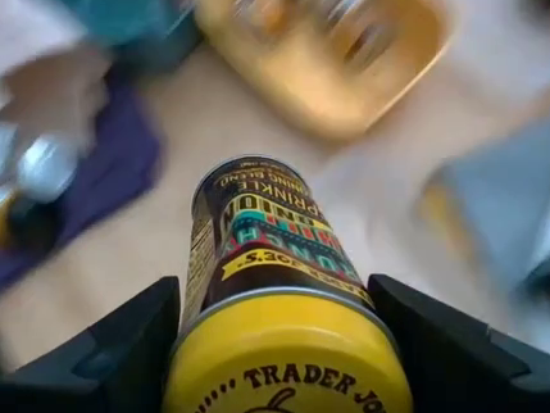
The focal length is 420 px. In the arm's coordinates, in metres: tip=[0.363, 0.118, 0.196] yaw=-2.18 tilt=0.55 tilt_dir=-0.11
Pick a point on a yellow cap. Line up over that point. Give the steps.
Yellow cap: pixel (282, 377)
Spot straight below the gripper: (279, 296)
Offset right in the image: about 0.007 m
Offset up in the image: about -0.012 m
Image right, in the arm's axes = (cos(yaw), sin(yaw)) = (cos(-2.18), sin(-2.18)) = (-0.572, -0.820)
Image up, in the arm's axes = (-sin(yaw), cos(yaw)) = (0.820, -0.572)
Move = offset right * image right + offset up * image up = 0.007 * (-0.572, -0.820) + (-0.012) * (0.820, -0.572) = (-0.014, 0.001) m
Goal = tip + move = (0.363, 0.118) + (-0.014, 0.001) = (0.349, 0.119) m
Length of the move = sqrt((-0.014)^2 + 0.001^2) = 0.014 m
Lined up already (within 0.02 m)? 0.014 < 0.02, so yes
